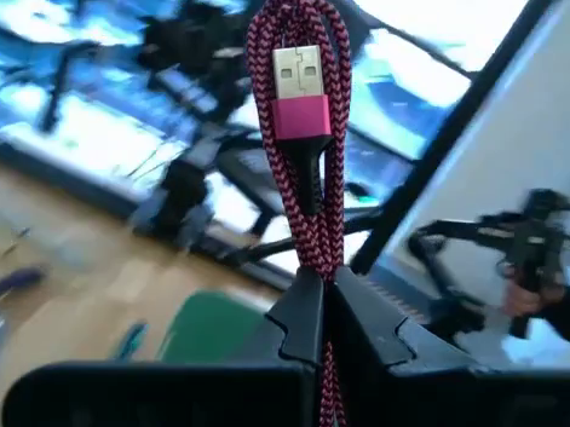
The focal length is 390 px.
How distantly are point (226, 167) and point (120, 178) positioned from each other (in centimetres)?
27.2

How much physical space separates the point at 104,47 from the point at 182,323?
7.117 feet

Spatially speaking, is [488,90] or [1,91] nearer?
[488,90]

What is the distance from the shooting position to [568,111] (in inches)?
112.34

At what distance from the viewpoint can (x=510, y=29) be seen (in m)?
0.575

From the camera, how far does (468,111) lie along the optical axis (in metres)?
0.618

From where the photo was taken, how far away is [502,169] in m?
3.139

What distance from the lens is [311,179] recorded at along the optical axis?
0.341 feet

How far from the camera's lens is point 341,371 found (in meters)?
0.085

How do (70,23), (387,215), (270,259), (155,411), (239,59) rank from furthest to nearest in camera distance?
(70,23) → (270,259) → (387,215) → (239,59) → (155,411)

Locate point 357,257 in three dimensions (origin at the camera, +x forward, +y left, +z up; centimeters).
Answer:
(74.2, -13.7, -8.3)

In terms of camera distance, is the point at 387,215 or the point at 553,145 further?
the point at 553,145

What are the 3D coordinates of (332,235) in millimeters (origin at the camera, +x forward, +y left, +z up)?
(107, -13, -6)

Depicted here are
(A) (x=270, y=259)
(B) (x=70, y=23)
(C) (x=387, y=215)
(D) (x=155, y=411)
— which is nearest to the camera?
(D) (x=155, y=411)

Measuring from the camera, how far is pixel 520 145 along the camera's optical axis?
303.7cm

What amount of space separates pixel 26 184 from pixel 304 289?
77.9 cm

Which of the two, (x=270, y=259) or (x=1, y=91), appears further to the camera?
(x=1, y=91)

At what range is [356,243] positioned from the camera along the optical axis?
0.739m

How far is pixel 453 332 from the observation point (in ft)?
2.646

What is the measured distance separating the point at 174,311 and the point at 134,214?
0.227m

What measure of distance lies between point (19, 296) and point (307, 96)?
55.1 cm

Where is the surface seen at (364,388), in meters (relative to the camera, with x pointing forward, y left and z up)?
(0.068, -0.014, -0.031)

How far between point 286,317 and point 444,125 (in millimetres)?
638
